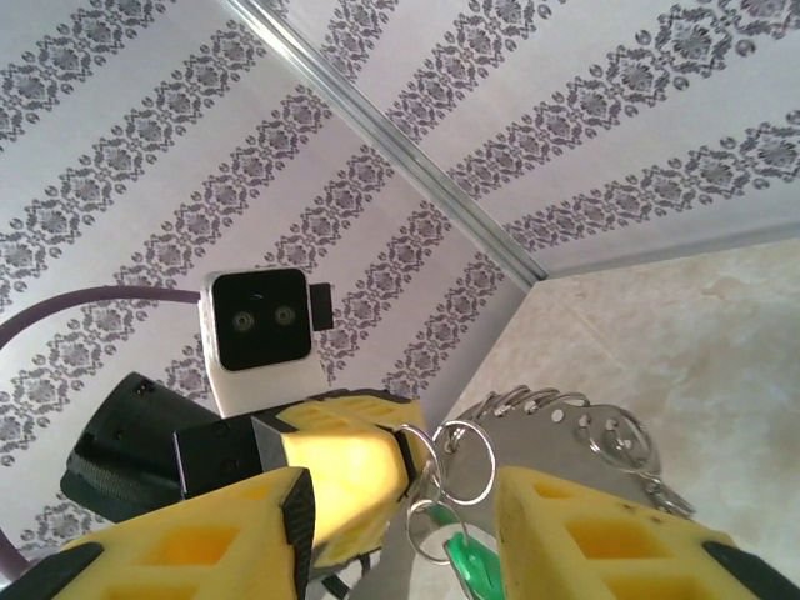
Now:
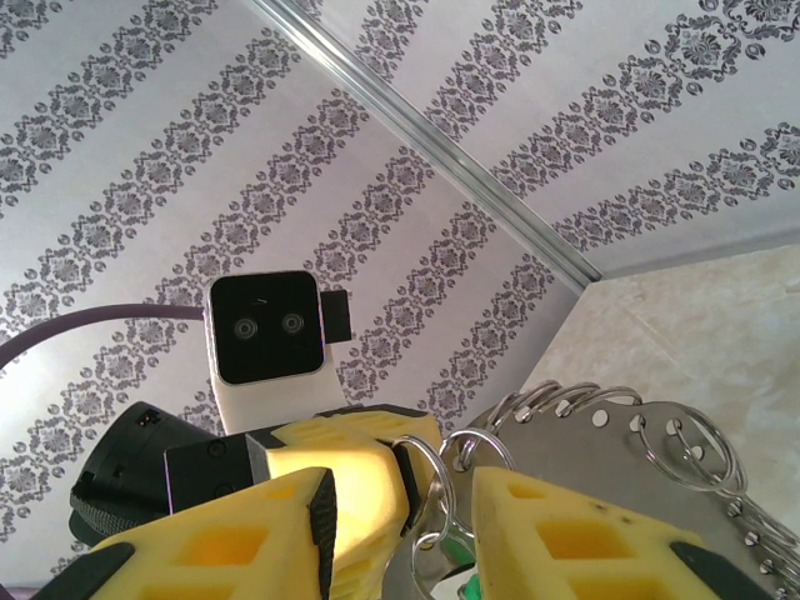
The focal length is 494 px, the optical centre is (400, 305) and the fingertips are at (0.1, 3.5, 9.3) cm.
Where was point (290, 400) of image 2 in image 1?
[280, 385]
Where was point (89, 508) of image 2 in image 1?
[91, 466]
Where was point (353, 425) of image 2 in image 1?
[348, 410]
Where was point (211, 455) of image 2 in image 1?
[216, 434]
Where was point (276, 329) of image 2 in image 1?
[270, 321]
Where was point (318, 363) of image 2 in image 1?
[305, 351]
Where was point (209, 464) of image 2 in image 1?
[214, 442]
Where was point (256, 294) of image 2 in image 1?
[253, 289]
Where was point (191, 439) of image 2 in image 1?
[191, 415]
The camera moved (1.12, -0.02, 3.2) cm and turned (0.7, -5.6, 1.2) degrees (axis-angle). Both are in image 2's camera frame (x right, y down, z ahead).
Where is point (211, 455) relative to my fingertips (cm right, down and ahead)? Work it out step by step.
Same point in image 1: (216, 434)
Lens distortion: small
Corrected for the turn = (216, 434) rotated by (-0.7, 5.6, -1.2) degrees = (271, 440)
Shift in x = 271 - 211 = 60 px
Pixels from centre = 271 - 400 = -129 px
Depth = (focal length * move right - pixels from centre * move ahead) / shift = (494 * 1.12 - (-129) * 3.2) / 60 = (553.28 - (-412.8)) / 60 = 966.08 / 60 = 16.1 cm
Right of the camera = (x - centre x) * depth / focal length = (211 - 400) * 16.1 / 494 = -6.2 cm
Down from the camera = (y - centre y) * depth / focal length = (455 - 305) * 16.1 / 494 = 4.9 cm
From the fingertips = (right, down, depth) - fingertips = (-6.2, 4.9, 16.1) - (0.1, 3.5, 9.3) = (-6.3, 1.4, 6.8) cm
Would closing now pinch that exact spot? no
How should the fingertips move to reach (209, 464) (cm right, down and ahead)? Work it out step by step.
Same point in image 1: (214, 442)
Lens distortion: small
Corrected for the turn = (214, 442) rotated by (-0.7, 5.6, -1.2) degrees = (270, 447)
Shift in x = 270 - 209 = 61 px
Pixels from centre = 270 - 400 = -130 px
Depth = (focal length * move right - pixels from centre * move ahead) / shift = (494 * 1.12 - (-130) * 3.2) / 61 = (553.28 - (-416)) / 61 = 969.28 / 61 = 15.9 cm
Right of the camera = (x - centre x) * depth / focal length = (209 - 400) * 15.9 / 494 = -6.1 cm
Down from the camera = (y - centre y) * depth / focal length = (464 - 305) * 15.9 / 494 = 5.1 cm
From the fingertips = (right, down, depth) - fingertips = (-6.1, 5.1, 15.9) - (0.1, 3.5, 9.3) = (-6.2, 1.6, 6.6) cm
Would closing now pinch that exact spot? no
